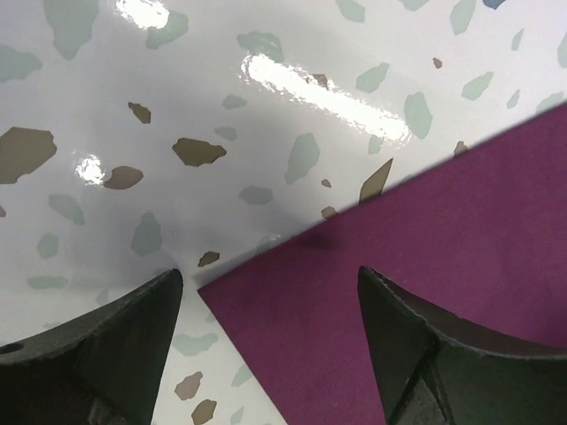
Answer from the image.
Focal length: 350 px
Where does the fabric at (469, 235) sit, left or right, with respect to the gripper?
Right, judging by the image.
